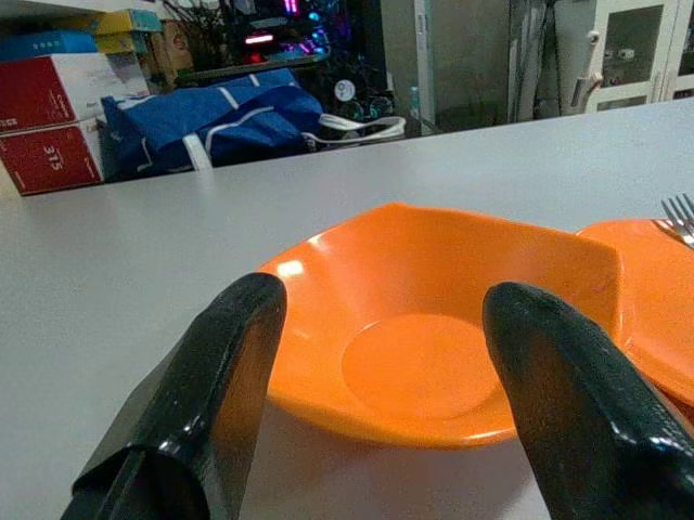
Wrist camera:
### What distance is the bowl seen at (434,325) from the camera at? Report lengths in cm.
approximately 27.0 centimeters

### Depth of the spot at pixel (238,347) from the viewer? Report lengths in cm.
approximately 7.0 centimeters

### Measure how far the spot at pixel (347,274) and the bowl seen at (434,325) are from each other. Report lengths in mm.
approximately 66 millimeters

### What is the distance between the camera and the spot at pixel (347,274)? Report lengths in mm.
approximately 294 millimeters

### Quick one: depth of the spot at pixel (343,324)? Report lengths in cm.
approximately 27.5 centimeters

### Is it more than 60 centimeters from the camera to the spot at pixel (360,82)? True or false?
true

